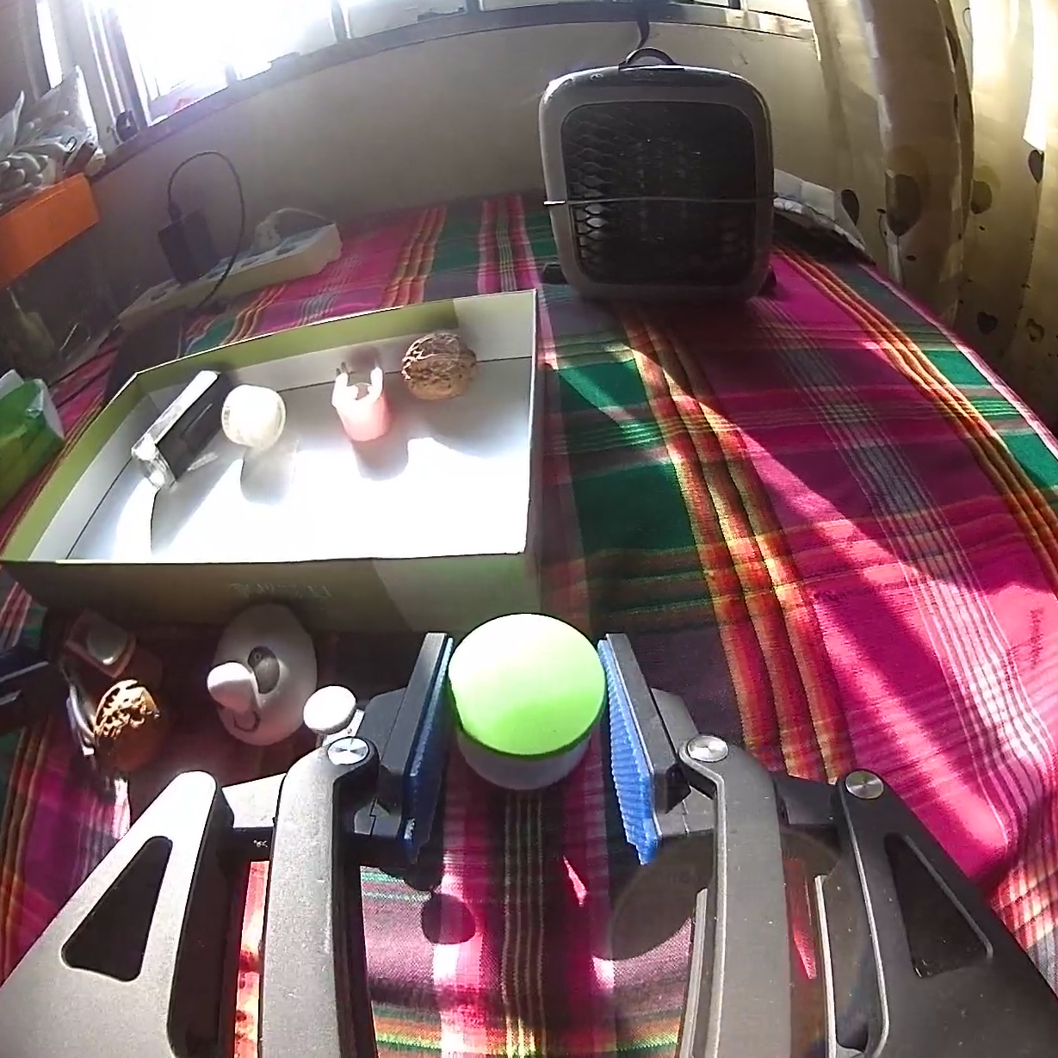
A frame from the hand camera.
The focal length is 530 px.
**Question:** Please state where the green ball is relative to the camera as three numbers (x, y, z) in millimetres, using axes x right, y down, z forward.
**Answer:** (1, 34, 107)

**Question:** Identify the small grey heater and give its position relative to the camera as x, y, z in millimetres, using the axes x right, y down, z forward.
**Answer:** (64, -173, 205)

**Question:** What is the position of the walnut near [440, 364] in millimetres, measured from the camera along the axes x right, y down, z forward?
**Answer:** (-33, -63, 212)

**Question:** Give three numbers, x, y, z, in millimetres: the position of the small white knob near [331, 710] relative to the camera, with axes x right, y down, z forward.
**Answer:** (-42, 43, 107)

